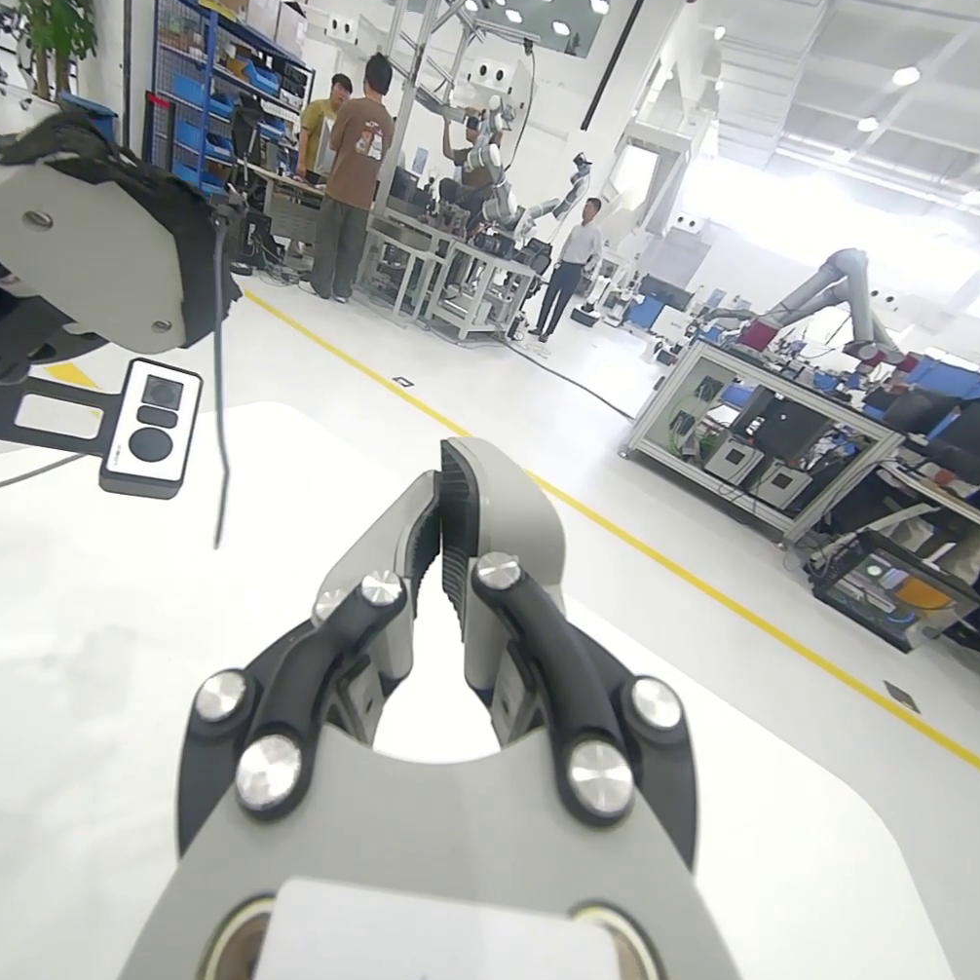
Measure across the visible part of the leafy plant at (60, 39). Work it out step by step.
Actual span ≈ 52.8 cm
Endpoints: (31, 42), (95, 36)
Apparent span = √((95 - 31)² + (42 - 36)²) = 64 px
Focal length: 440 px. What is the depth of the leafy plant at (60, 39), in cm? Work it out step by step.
Distance = focal length × actual span / apparent span = 440 × 52.8 / 64 = 363.0 cm
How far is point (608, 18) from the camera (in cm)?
484.3
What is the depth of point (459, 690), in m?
0.44
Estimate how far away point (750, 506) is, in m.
2.85
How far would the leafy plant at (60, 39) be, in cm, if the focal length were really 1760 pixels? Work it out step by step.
Distance = focal length × actual span / apparent span = 1760 × 52.8 / 64 = 1452.0 cm
